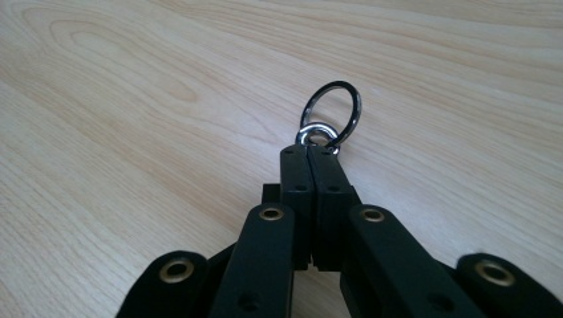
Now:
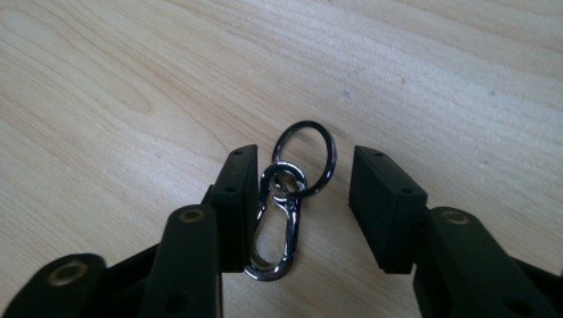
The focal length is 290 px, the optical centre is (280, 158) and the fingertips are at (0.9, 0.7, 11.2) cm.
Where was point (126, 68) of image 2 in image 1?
[178, 70]
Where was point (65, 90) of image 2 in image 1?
[116, 85]
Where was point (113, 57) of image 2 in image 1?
[167, 63]
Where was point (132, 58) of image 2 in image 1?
[185, 64]
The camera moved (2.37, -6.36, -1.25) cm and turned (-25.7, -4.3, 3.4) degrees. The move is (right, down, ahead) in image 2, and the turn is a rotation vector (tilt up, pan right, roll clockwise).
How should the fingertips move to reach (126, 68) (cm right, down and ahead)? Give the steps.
Match in image 1: (178, 70)
Lens distortion: small
With the camera's turn undone = (178, 70) rotated by (25.7, 4.3, -3.4) degrees = (166, -94)
Parallax in y = -94 - 68 = -162 px
Pixels from centre = -94 - 158 = -252 px
Depth = (focal length · move down - pixels from centre · move ahead) / parallax = (290 · (-6.36) - (-252) · (-1.25)) / (-162) = (-1844.4 - 315) / (-162) = -2159.4 / (-162) = 13.3 cm
Right of the camera = (x - centre x) · depth / focal length = (126 - 280) · 13.3 / 290 = -7.1 cm
Down from the camera = (y - centre y) · depth / focal length = (68 - 158) · 13.3 / 290 = -4.1 cm
From the fingertips = (right, down, depth) - fingertips = (-7.1, -4.1, 13.3) - (0.9, 0.7, 11.2) = (-8.0, -4.8, 2.1) cm
Between the fingers? no
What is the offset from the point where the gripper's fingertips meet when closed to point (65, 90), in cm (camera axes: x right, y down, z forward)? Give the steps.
Match in image 1: (116, 85)
Lens distortion: small
With the camera's turn undone = (116, 85) rotated by (25.7, 4.3, -3.4) degrees = (99, -63)
Parallax in y = -63 - 90 = -153 px
Pixels from centre = -63 - 158 = -221 px
Depth = (focal length · move down - pixels from centre · move ahead) / parallax = (290 · (-6.36) - (-221) · (-1.25)) / (-153) = (-1844.4 - 276.25) / (-153) = -2120.65 / (-153) = 13.9 cm
Right of the camera = (x - centre x) · depth / focal length = (65 - 280) · 13.9 / 290 = -10.3 cm
Down from the camera = (y - centre y) · depth / focal length = (90 - 158) · 13.9 / 290 = -3.3 cm
From the fingertips = (right, down, depth) - fingertips = (-10.3, -3.3, 13.9) - (0.9, 0.7, 11.2) = (-11.2, -4.0, 2.7) cm
Between the fingers? no
